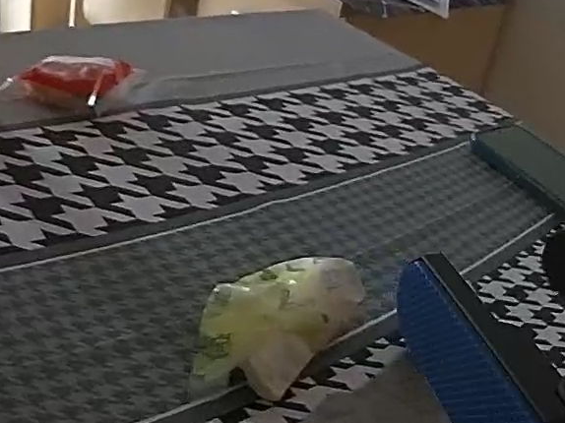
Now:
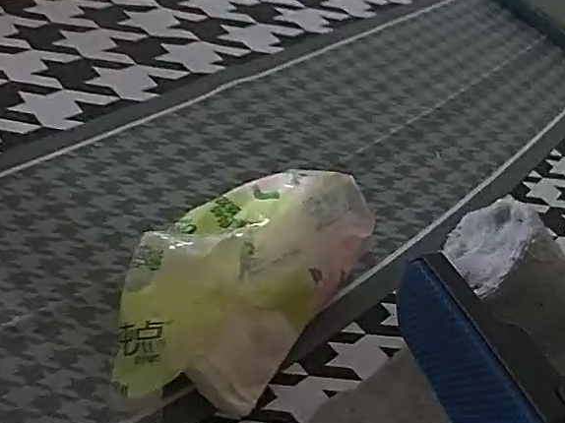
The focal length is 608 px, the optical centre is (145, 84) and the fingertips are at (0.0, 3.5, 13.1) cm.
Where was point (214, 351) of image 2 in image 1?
[262, 350]
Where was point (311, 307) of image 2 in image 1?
[321, 340]
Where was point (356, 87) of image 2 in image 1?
[359, 212]
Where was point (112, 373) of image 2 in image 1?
[192, 369]
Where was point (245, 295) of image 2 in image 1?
[282, 321]
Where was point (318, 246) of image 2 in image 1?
[327, 301]
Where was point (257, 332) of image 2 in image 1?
[287, 345]
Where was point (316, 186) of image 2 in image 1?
[328, 264]
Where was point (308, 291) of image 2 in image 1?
[320, 328]
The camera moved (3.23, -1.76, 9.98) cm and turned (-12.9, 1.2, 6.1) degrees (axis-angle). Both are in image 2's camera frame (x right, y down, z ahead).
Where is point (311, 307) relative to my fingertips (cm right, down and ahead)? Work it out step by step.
Match in image 1: (321, 340)
Lens distortion: too large to triangulate
Depth by eye ≈ 16.0 cm
Right of the camera ≈ 4.7 cm
Down from the camera ≈ 6.3 cm
Offset = (right, down, depth) - fingertips = (4.7, 6.3, 16.0) - (0.0, 3.5, 13.1) = (4.7, 2.8, 2.9) cm
Between the fingers? no
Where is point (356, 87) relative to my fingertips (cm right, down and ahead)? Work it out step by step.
Match in image 1: (359, 212)
Lens distortion: too large to triangulate
Depth by eye ≈ 26.2 cm
Right of the camera ≈ 9.5 cm
Down from the camera ≈ 0.1 cm
Offset = (right, down, depth) - fingertips = (9.5, 0.1, 26.2) - (0.0, 3.5, 13.1) = (9.5, -3.4, 13.1) cm
Between the fingers? no
